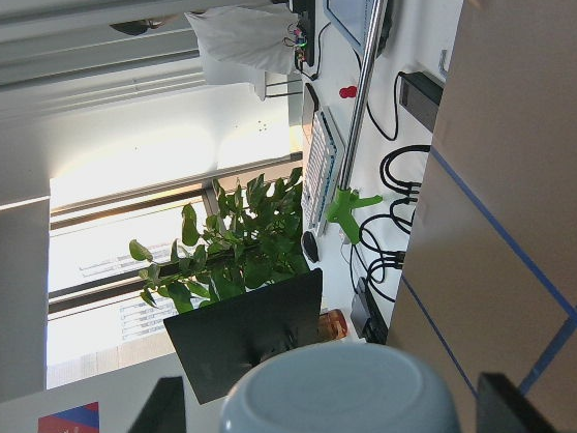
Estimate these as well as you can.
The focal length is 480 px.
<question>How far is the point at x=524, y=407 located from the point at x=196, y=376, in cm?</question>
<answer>Straight line: 104.5 centimetres.</answer>
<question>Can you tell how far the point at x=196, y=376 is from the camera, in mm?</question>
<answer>About 1084 millimetres from the camera.</answer>
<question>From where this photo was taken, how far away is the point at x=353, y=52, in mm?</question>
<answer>Roughly 880 millimetres from the viewpoint.</answer>
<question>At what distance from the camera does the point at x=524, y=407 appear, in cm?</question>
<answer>Depth: 12.2 centimetres.</answer>
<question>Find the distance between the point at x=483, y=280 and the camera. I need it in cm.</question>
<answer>Roughly 51.7 centimetres from the viewpoint.</answer>
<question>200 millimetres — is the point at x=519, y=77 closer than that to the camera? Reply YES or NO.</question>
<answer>NO.</answer>
